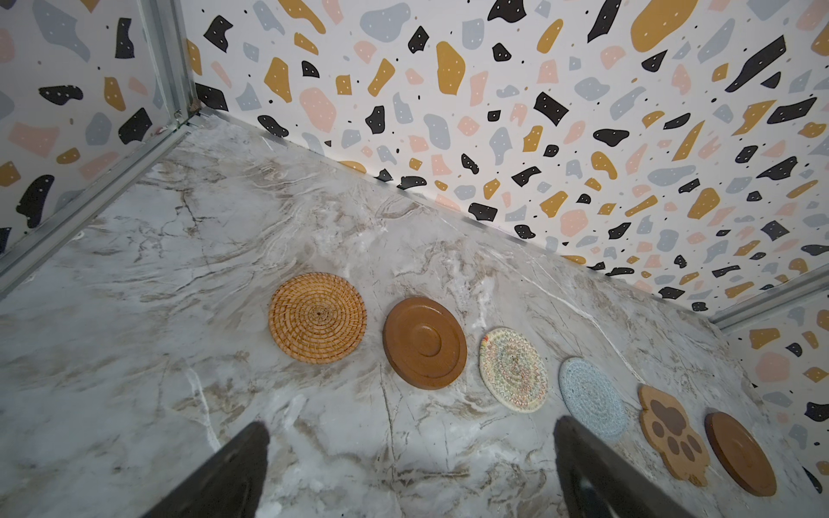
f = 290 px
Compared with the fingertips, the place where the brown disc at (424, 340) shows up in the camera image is higher.
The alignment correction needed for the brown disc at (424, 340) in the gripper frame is 23 millimeters to the right and 143 millimeters down.
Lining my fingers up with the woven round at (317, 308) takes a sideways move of 100 millimeters to the left.
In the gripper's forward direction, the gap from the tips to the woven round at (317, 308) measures 221 millimeters.
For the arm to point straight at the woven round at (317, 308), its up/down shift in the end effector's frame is 95 millimeters down.
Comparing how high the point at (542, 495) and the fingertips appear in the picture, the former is lower.
